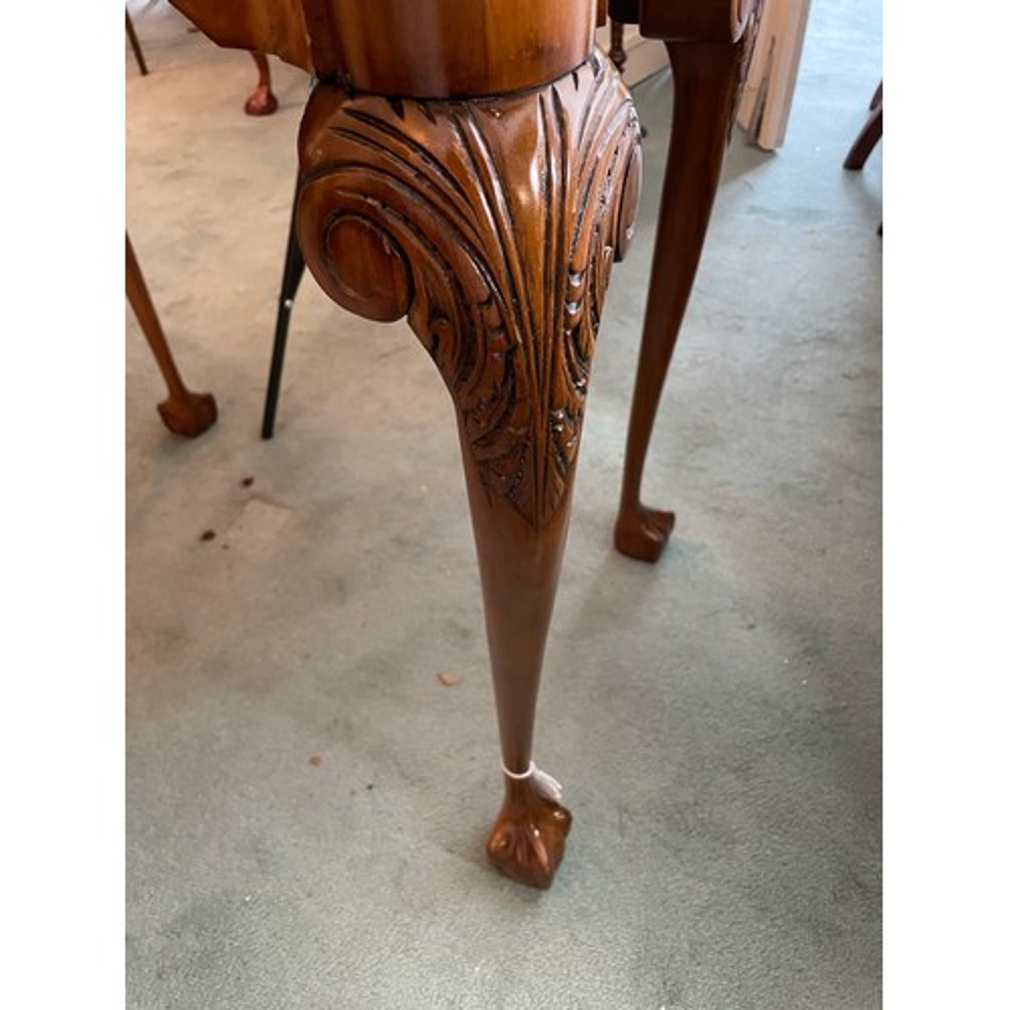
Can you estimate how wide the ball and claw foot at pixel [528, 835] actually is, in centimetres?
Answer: About 7.0 cm.
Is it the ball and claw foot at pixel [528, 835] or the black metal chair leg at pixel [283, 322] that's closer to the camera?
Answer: The ball and claw foot is nearer.
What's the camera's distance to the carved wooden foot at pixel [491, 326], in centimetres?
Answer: About 83.7 cm from the camera.
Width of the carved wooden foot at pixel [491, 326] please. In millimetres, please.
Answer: 156 mm, roughly.
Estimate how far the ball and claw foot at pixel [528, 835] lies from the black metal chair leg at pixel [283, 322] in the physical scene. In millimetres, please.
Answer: I'd say 720 mm.
